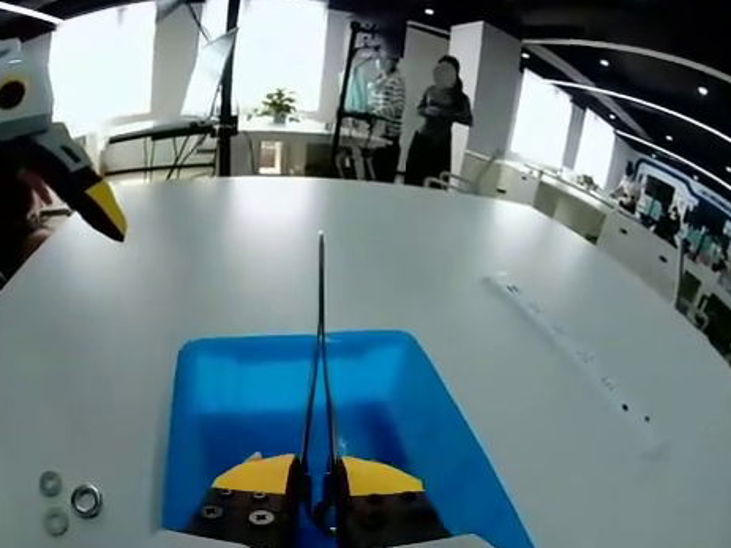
### Compared with the point at x=160, y=341, is the point at x=420, y=457 closer to the camera?
yes

### How far from the camera would you say the point at x=95, y=346 is?
Roughly 18.1 centimeters.

### What's the distance to the point at x=185, y=488 from the camera position?
9.1 centimeters, roughly.

### Am I right that the point at x=360, y=147 is closer to the camera than the point at x=89, y=119, or not?
yes

### Depth to the point at x=545, y=79, please.
394.4 centimeters from the camera.

